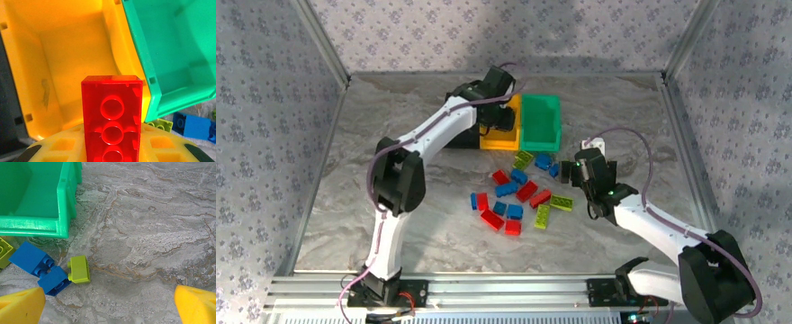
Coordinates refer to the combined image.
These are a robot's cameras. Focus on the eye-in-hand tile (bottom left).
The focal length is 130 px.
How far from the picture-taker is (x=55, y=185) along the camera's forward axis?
26.8cm

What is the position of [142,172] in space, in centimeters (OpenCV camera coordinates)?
(7.6, -15.9, 29.6)

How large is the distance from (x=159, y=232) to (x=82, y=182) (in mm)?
187

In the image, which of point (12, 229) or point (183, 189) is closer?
point (12, 229)

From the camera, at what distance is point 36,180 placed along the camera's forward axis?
0.274 metres

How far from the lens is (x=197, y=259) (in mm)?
207

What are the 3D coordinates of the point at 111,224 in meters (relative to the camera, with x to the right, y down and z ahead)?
(0.005, -0.033, 0.233)

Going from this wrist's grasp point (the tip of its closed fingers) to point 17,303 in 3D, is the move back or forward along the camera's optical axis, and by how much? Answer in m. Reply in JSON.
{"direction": "back", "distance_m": 0.025}

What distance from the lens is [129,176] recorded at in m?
0.289

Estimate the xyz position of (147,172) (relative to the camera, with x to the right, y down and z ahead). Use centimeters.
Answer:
(8.8, -16.1, 29.6)

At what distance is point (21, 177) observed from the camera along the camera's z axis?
248 mm

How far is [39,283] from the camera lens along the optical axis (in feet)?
0.516

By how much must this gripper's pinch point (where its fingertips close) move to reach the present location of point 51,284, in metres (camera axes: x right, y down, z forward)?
(-0.069, 0.014, 0.064)

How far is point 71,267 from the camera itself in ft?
0.546

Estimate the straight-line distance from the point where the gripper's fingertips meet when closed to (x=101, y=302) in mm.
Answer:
96

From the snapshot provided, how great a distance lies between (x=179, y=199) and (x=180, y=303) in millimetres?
235

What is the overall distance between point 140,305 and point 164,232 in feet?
0.421

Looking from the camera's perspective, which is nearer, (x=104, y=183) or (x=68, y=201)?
(x=68, y=201)

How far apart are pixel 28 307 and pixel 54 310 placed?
111 mm

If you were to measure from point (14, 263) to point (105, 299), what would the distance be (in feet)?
0.422

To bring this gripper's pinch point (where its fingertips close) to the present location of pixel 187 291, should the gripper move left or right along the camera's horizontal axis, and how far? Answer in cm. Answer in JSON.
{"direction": "right", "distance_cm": 4.7}

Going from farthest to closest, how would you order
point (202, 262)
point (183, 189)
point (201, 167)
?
point (201, 167) → point (183, 189) → point (202, 262)

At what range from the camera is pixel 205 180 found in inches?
11.34

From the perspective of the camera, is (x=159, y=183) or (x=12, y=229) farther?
(x=159, y=183)

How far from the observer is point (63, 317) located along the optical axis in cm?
16.9

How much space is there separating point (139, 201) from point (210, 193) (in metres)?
0.155

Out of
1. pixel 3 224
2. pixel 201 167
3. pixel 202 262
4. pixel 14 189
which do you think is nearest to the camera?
pixel 3 224
